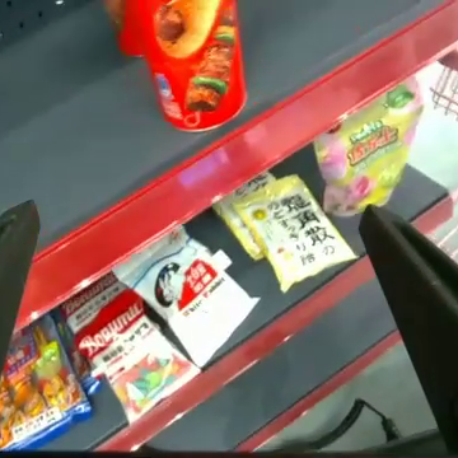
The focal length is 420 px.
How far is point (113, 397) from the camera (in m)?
0.624
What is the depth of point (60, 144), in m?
0.342
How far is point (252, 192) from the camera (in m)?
0.753
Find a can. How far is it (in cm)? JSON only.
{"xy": [190, 27], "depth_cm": 24.4}
